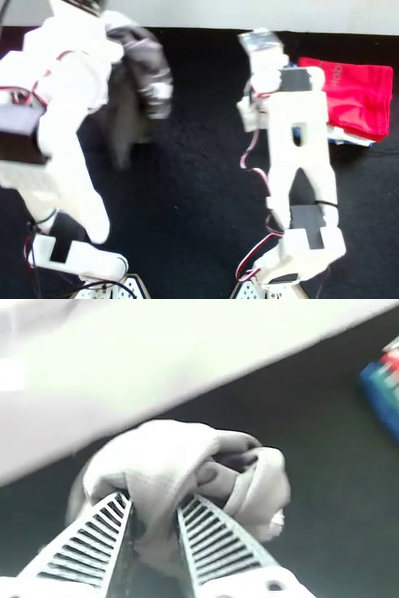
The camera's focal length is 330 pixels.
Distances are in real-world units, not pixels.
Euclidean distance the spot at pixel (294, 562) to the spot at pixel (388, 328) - 50 cm
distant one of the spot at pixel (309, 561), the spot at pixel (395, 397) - the spot at pixel (395, 397)
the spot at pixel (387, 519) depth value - 42 cm
